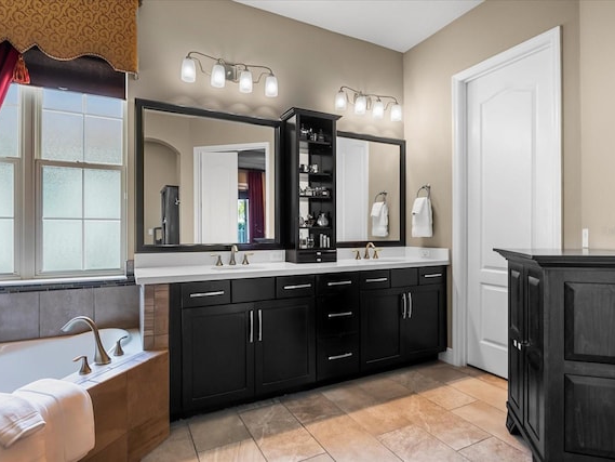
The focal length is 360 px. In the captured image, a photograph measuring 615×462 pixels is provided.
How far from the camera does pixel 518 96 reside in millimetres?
2699

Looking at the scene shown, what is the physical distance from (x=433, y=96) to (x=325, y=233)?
1.60 meters

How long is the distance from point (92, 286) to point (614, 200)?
10.4 feet

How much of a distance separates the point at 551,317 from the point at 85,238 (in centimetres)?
279

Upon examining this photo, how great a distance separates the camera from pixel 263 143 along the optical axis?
9.68 feet

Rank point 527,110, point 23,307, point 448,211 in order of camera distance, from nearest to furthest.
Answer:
point 23,307, point 527,110, point 448,211

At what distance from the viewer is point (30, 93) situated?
2.31 m

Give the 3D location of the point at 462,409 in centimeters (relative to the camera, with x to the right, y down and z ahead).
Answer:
(98, 113, 231)

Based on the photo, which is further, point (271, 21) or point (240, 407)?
point (271, 21)

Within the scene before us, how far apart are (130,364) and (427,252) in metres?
2.58

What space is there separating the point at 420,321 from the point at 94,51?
3.04m

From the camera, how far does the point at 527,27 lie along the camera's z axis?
2552 millimetres

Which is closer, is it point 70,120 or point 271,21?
point 70,120

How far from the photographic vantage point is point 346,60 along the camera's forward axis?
3336mm

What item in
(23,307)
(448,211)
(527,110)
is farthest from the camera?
(448,211)

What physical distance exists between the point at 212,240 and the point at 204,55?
1.41 m

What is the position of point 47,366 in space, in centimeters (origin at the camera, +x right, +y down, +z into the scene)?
(-152, 79, 206)

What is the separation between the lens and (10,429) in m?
1.11

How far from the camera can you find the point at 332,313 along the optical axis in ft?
8.38

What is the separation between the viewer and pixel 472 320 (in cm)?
304

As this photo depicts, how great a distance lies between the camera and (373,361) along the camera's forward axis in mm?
2736

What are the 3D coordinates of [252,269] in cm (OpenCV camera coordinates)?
(-36, 25, 233)

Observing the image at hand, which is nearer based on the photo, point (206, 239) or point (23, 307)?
point (23, 307)
